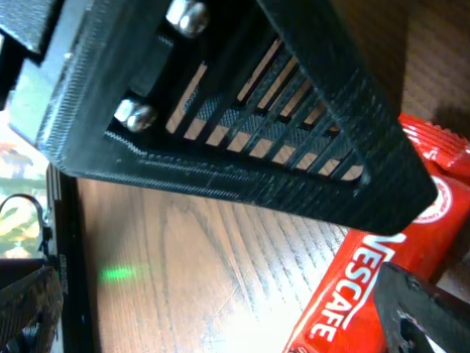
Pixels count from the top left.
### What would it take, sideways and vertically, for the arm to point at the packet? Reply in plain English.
Lining up the fingers on the packet means moving them 39 mm to the right and 14 mm down.

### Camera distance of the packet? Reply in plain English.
From the viewpoint of this photo, the packet is 100 mm away.

